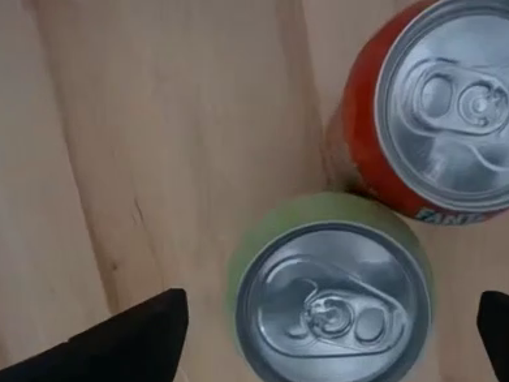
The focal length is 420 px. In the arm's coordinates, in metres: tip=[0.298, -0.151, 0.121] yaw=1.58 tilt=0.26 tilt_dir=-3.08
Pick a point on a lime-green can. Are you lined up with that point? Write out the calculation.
Lime-green can: at (328, 313)
Spot straight below the gripper: (337, 308)
Offset right in the picture ≈ -0.002 m
Offset up in the picture ≈ -0.001 m
Picture right, in the arm's axes = (cos(yaw), sin(yaw)) = (cos(1.58), sin(1.58)) = (-0.009, 1.000)
Picture up, in the arm's axes = (-sin(yaw), cos(yaw)) = (-1.000, -0.009)
Move = offset right × picture right + offset up × picture up = -0.002 × (-0.009, 1.000) + (-0.001) × (-1.000, -0.009) = (0.001, -0.002) m
Target = tip + move = (0.298, -0.151) + (0.001, -0.002) = (0.299, -0.153) m
Length of the move = √(0.001² + (-0.002)²) = 0.002 m
Lined up (within 0.02 m)? 0.002 < 0.02, so yes
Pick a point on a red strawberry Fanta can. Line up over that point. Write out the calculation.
Red strawberry Fanta can: at (467, 106)
Spot straight below the gripper: (337, 308)
Offset right in the picture ≈ 0.032 m
Offset up in the picture ≈ 0.053 m
Picture right, in the arm's axes = (cos(yaw), sin(yaw)) = (cos(1.58), sin(1.58)) = (-0.009, 1.000)
Picture up, in the arm's axes = (-sin(yaw), cos(yaw)) = (-1.000, -0.009)
Move = offset right × picture right + offset up × picture up = 0.032 × (-0.009, 1.000) + 0.053 × (-1.000, -0.009) = (-0.053, 0.032) m
Target = tip + move = (0.298, -0.151) + (-0.053, 0.032) = (0.245, -0.119) m
Length of the move = √((-0.053)² + 0.032²) = 0.062 m
Lined up before moving (within 0.02 m)? 0.062 ≥ 0.02, so no
